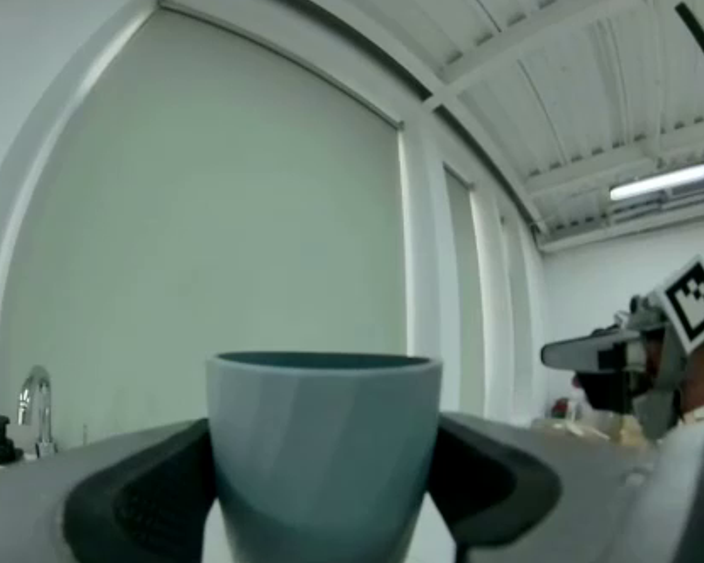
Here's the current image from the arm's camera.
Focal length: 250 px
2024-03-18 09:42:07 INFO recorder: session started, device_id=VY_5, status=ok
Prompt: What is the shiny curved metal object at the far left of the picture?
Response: A faucet

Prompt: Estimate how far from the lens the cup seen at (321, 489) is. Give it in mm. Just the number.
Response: 60

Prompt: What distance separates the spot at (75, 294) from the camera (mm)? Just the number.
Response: 426

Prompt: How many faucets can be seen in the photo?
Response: One

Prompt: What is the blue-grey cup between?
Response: The two black gripper fingers

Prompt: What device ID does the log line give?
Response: VY_5

